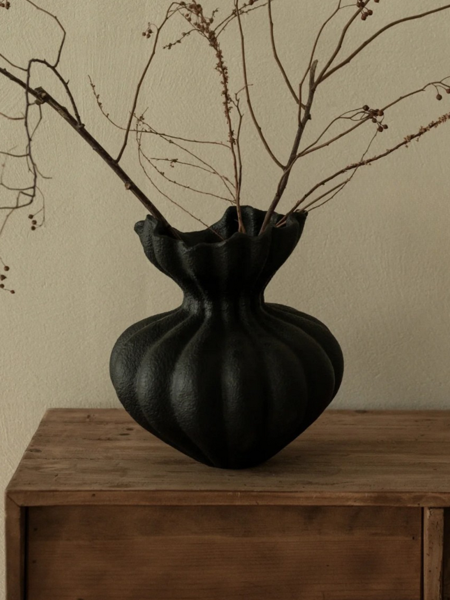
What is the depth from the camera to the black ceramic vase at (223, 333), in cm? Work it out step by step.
Opposite edges: (232, 205), (232, 468)
Real size parallel to the image plane ~ 30.2 cm
Apparent size = 468 - 205 = 263 px
Focal length ~ 1410 px
Distance = focal length * real size / apparent size = 1410 * 30.2 / 263 = 161.9 cm
